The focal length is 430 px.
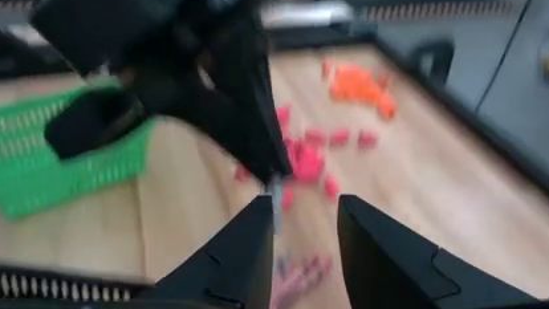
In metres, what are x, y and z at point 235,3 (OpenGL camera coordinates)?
(-0.019, 0.074, -0.207)

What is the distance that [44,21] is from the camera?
0.161 m

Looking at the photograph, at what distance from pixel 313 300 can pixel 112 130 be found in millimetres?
198

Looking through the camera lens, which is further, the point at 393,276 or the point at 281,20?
the point at 281,20

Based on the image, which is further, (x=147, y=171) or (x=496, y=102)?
(x=496, y=102)

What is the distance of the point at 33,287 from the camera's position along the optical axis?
279mm

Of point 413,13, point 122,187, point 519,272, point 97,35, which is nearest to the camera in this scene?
point 97,35

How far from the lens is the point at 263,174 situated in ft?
0.765

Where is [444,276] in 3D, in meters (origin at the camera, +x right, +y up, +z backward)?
(0.026, -0.018, -0.066)

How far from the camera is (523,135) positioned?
1.990 m

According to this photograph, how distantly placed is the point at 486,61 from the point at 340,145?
2.448m

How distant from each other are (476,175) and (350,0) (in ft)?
10.008

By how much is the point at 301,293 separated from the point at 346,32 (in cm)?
48.8

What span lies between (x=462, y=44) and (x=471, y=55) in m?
0.152

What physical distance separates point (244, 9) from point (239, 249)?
0.159m

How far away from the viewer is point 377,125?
525mm

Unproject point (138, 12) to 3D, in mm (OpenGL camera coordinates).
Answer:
(-52, 54, -162)

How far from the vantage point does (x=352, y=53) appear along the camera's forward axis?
2.215 feet

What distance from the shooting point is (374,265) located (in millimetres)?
81

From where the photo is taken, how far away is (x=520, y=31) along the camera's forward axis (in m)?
3.051

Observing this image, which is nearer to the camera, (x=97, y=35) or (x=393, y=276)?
(x=393, y=276)

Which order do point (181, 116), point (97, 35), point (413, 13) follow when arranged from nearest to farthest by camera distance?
point (97, 35), point (181, 116), point (413, 13)

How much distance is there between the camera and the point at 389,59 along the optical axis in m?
0.658
